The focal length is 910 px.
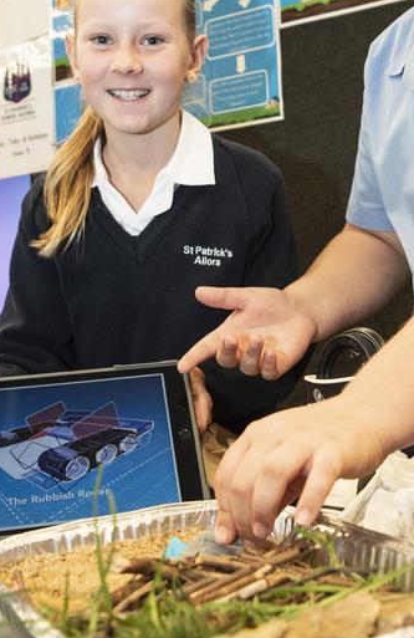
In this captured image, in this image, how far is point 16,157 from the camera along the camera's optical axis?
2.37m

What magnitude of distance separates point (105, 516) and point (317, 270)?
0.55 meters

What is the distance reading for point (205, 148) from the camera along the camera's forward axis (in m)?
1.53

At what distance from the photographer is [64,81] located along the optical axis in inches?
88.3

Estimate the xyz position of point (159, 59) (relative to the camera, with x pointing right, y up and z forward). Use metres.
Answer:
(-0.08, 0.41, 1.44)

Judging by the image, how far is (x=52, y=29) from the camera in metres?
2.27

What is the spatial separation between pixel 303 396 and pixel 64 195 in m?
0.68

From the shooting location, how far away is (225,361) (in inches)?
38.6

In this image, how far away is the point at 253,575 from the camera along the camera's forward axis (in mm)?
565

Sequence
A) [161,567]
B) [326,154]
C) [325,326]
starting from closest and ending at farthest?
[161,567]
[325,326]
[326,154]

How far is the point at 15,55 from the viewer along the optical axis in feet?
7.79

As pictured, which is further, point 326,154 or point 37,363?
point 326,154

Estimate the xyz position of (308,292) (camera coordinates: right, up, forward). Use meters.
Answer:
(0.13, 0.03, 1.18)

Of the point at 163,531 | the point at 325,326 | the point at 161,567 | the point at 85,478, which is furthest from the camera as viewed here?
the point at 325,326

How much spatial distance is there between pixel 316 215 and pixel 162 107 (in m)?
0.50

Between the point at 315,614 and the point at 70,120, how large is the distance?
1910 mm

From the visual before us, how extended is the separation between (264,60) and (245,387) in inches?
30.7

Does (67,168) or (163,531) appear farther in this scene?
(67,168)

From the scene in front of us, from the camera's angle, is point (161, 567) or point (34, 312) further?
point (34, 312)

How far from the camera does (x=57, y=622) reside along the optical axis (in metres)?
0.53

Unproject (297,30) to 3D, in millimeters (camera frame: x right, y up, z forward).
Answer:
(184, 585, 1813)

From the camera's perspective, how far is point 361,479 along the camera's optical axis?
103 centimetres

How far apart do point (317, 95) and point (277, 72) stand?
0.11m
